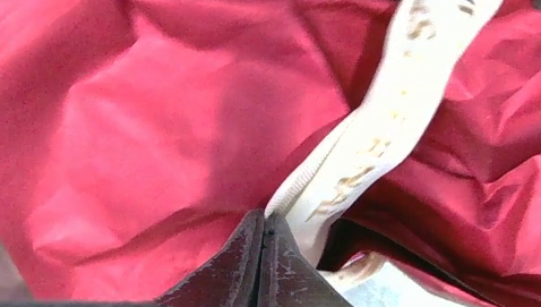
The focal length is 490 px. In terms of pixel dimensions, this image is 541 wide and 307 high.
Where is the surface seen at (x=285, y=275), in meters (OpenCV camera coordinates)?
(0.003, 0.023, 0.093)

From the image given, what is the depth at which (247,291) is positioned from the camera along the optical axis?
86 millimetres

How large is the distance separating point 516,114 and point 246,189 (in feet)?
0.29

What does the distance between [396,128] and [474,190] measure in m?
0.04

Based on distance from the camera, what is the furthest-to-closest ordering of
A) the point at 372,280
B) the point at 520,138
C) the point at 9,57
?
the point at 372,280, the point at 520,138, the point at 9,57

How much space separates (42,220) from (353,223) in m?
0.10

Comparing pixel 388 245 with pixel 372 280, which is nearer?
pixel 388 245

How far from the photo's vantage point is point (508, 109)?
15.3cm

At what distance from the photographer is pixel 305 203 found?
13.8 cm

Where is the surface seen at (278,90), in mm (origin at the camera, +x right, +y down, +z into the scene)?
(3, -18, 140)

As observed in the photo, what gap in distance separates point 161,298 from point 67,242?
72 millimetres

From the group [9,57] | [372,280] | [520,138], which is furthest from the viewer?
[372,280]

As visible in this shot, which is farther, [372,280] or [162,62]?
[372,280]

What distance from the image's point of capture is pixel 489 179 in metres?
0.15

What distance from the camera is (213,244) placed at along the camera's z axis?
0.488 ft

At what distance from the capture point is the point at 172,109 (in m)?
0.14

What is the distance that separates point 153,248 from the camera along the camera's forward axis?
0.15 metres

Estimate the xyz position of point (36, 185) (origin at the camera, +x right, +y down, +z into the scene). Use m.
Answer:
(-0.067, 0.009, 0.142)

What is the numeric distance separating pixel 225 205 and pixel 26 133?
5.8 cm

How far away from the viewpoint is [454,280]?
0.15m

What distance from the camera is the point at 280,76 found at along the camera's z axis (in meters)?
0.14

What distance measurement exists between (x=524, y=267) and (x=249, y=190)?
8.9 cm
